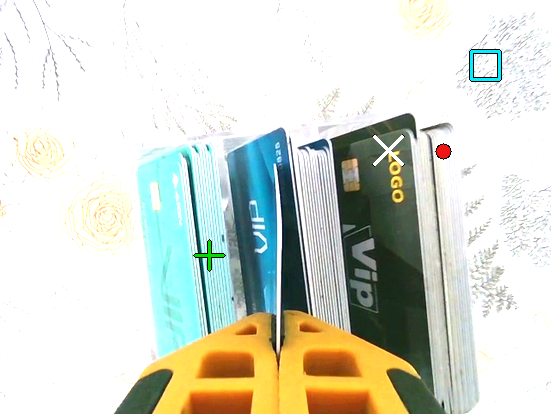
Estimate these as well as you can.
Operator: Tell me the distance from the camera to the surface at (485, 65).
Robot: 18.3 cm
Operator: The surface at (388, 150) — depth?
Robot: 10.2 cm
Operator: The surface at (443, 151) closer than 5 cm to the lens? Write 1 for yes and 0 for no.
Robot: 0
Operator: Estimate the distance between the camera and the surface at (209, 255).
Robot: 11.7 cm
